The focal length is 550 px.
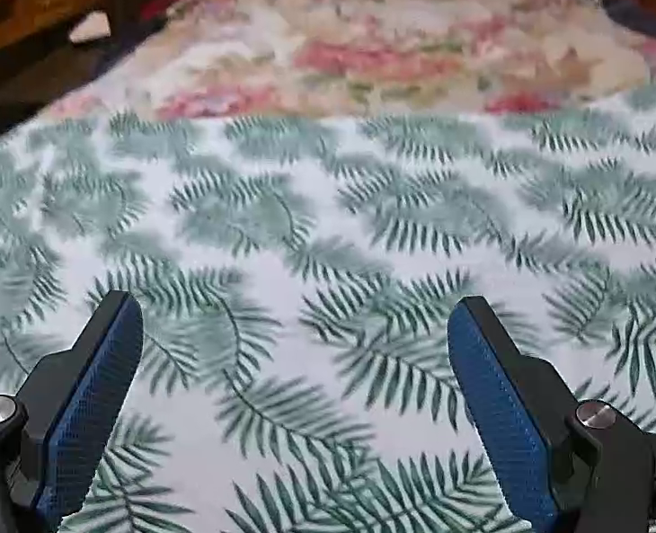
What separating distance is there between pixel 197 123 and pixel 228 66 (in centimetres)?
35.1

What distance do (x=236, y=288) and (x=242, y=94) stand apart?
0.574 meters

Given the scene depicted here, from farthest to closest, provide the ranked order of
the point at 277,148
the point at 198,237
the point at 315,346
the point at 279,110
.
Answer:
the point at 279,110 > the point at 277,148 > the point at 198,237 > the point at 315,346

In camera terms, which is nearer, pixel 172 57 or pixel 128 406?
pixel 128 406

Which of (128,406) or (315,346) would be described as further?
(315,346)

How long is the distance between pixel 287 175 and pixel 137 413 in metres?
0.395

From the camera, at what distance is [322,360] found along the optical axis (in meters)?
0.409

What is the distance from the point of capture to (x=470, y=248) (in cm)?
51.1

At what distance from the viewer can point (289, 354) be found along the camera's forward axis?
41.5 centimetres

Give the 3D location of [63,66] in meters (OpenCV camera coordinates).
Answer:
(-0.856, -0.619, 1.546)

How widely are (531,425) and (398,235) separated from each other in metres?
0.468

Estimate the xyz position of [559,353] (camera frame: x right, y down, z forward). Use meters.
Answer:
(0.173, 0.072, 0.390)

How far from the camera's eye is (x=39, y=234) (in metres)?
0.576

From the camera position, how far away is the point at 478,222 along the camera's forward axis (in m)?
0.548

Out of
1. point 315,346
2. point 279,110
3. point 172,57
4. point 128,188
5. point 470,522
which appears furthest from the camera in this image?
point 172,57

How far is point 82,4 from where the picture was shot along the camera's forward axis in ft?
5.812

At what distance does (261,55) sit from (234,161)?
1.908ft

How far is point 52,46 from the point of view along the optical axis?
1704 mm

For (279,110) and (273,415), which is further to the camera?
(279,110)

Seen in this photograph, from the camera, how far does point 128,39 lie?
137.4cm

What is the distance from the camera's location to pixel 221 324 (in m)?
0.449

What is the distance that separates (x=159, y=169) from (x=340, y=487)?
0.539m

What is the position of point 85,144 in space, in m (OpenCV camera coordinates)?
(-0.379, -0.181, 0.791)
